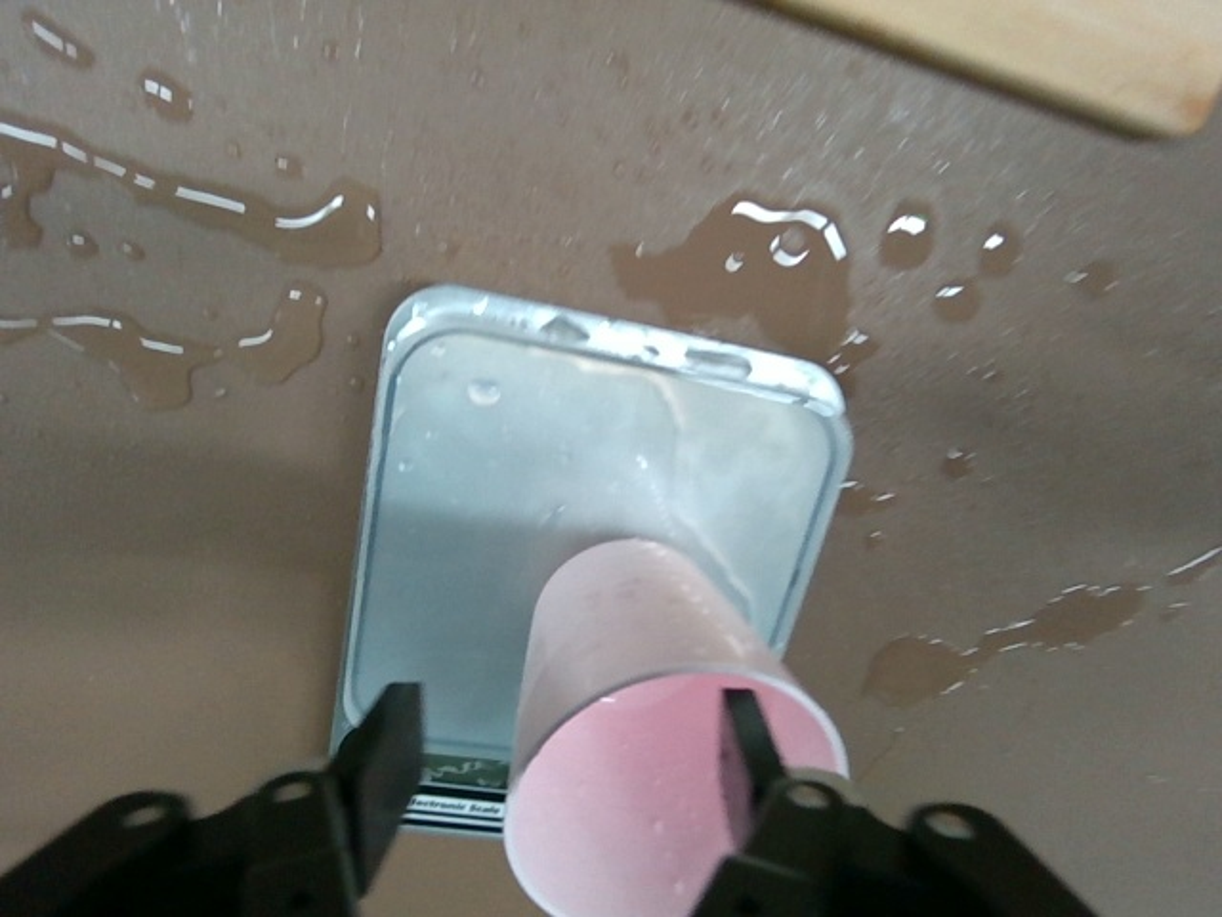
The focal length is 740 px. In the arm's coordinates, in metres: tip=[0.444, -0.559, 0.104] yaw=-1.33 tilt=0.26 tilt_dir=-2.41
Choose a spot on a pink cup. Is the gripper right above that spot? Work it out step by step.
Pink cup: pixel (659, 767)
Where the gripper would land: (569, 738)
Offset right in the picture ≈ 0.022 m
Offset up in the picture ≈ -0.018 m
Picture right, in the arm's axes = (cos(yaw), sin(yaw)) = (cos(-1.33), sin(-1.33)) = (0.238, -0.971)
Picture up, in the arm's axes = (-sin(yaw), cos(yaw)) = (0.971, 0.238)
Move = offset right × picture right + offset up × picture up = 0.022 × (0.238, -0.971) + (-0.018) × (0.971, 0.238) = (-0.012, -0.026) m
Goal = tip + move = (0.444, -0.559) + (-0.012, -0.026) = (0.432, -0.585) m
Distance to move = √((-0.012)² + (-0.026)²) = 0.029 m
Lined up (within 0.02 m)? 0.029 ≥ 0.02, so no
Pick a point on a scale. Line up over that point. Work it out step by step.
Scale: pixel (573, 459)
Where the gripper would land: (569, 738)
Offset right in the picture ≈ 0.007 m
Offset up in the picture ≈ 0.046 m
Picture right, in the arm's axes = (cos(yaw), sin(yaw)) = (cos(-1.33), sin(-1.33)) = (0.238, -0.971)
Picture up, in the arm's axes = (-sin(yaw), cos(yaw)) = (0.971, 0.238)
Move = offset right × picture right + offset up × picture up = 0.007 × (0.238, -0.971) + 0.046 × (0.971, 0.238) = (0.046, 0.004) m
Goal = tip + move = (0.444, -0.559) + (0.046, 0.004) = (0.490, -0.555) m
Distance to move = √(0.046² + 0.004²) = 0.046 m
Lined up to begin with (within 0.02 m)? 0.046 ≥ 0.02, so no
